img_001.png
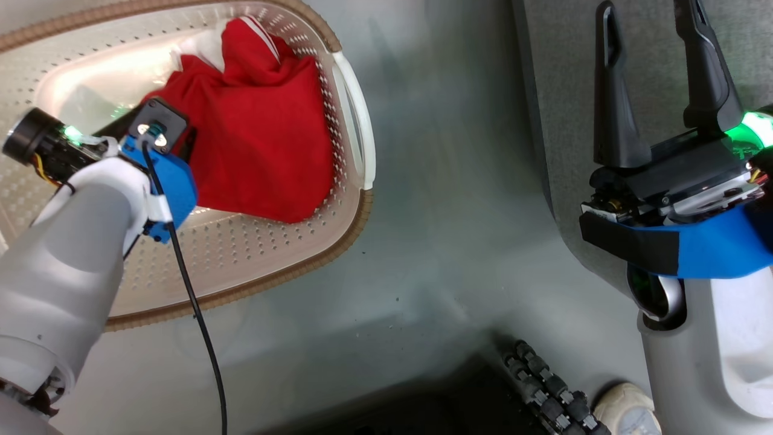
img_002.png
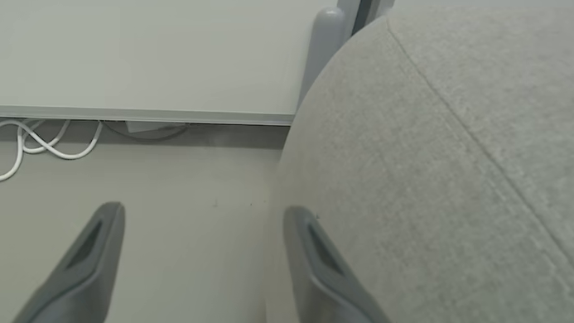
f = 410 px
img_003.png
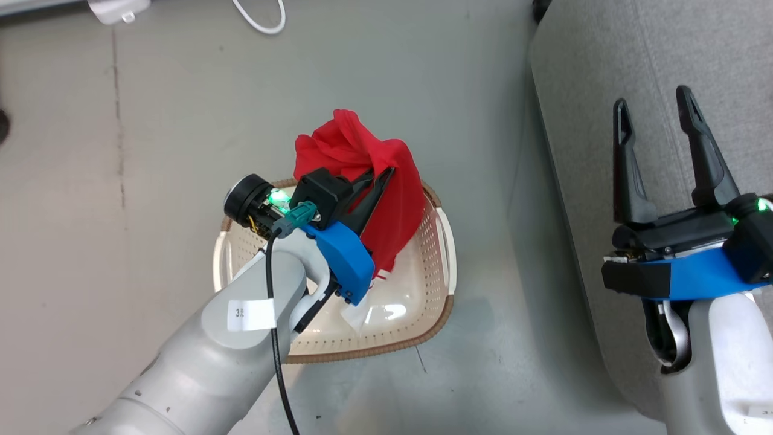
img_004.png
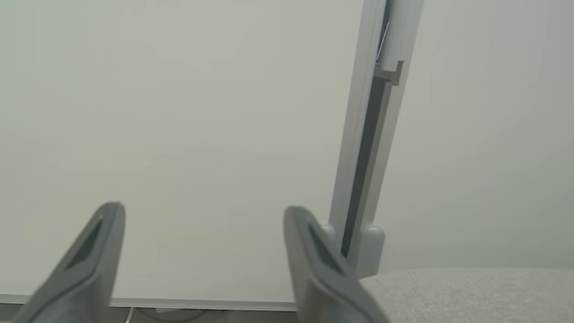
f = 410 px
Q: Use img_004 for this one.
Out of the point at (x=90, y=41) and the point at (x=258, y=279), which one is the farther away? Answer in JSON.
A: {"value": "point at (x=258, y=279)"}
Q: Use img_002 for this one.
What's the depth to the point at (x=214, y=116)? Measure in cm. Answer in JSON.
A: {"value_cm": 62.9}
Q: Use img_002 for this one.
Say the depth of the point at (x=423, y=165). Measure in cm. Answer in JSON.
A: {"value_cm": 16.4}
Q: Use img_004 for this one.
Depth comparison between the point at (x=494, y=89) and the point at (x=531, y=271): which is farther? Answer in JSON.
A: {"value": "point at (x=494, y=89)"}
